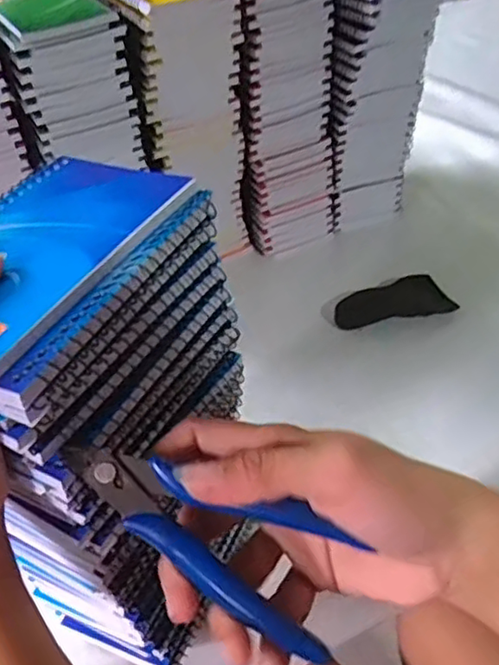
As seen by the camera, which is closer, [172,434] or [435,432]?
[172,434]

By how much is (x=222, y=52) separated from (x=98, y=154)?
0.139m

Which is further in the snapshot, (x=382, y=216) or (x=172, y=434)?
(x=382, y=216)

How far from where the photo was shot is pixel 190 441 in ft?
0.812

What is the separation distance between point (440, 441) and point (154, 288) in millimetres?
451

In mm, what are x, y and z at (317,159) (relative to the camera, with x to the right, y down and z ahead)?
(71, -181, 669)

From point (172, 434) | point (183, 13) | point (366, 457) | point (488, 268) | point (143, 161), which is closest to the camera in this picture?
point (366, 457)

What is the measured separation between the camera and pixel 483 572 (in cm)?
23.8

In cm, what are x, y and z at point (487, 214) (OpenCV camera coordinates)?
(26.9, -13.3, 72.7)

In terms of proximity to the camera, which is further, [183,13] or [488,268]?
[488,268]

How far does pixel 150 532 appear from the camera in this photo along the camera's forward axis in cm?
22.6

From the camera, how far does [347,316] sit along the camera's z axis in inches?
24.26

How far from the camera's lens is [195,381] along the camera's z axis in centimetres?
30.2

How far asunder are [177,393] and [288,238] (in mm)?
445

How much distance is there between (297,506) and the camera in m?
0.226

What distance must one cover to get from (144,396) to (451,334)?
42.8cm

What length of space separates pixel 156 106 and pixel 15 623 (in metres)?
0.452

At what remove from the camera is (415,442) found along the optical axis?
24.32 inches

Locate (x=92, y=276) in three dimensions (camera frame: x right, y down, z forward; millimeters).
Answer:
(-59, -21, 234)

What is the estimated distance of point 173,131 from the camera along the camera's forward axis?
57.9cm

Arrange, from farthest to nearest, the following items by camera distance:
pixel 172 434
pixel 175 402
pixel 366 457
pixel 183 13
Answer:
pixel 183 13, pixel 175 402, pixel 172 434, pixel 366 457

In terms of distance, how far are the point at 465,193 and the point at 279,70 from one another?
0.295 meters

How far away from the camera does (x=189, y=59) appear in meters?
0.540
